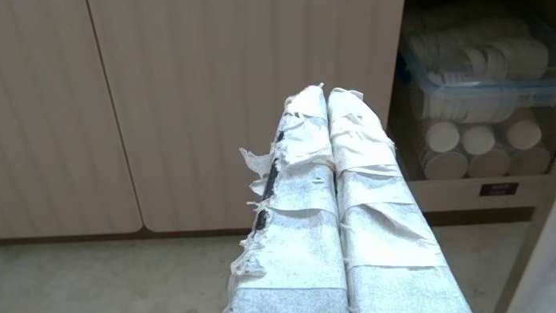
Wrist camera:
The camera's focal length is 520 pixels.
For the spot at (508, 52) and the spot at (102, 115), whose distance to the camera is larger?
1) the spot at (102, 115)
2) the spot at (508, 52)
2
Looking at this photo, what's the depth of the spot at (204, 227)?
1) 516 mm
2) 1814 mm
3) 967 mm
3
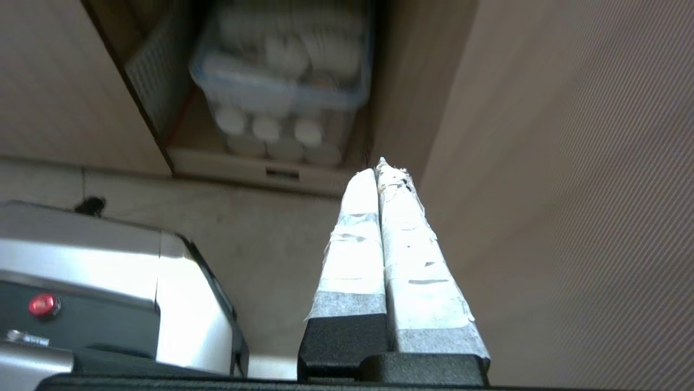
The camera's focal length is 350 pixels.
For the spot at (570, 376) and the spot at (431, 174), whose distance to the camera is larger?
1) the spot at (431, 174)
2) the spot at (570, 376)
1
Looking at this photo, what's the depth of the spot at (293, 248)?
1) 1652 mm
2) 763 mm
2
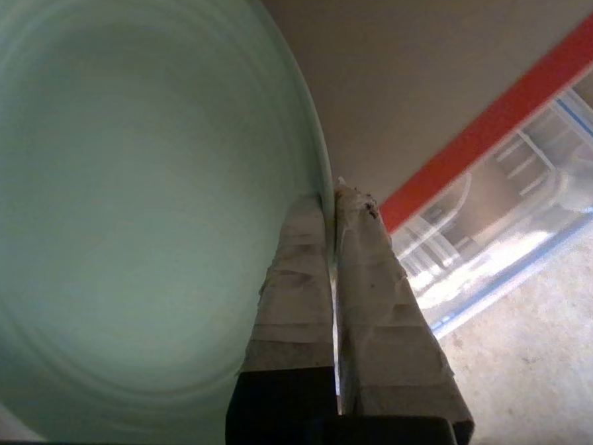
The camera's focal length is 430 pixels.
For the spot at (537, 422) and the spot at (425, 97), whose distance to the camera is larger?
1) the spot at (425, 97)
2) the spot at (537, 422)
2
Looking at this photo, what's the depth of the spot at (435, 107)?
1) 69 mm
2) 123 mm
2
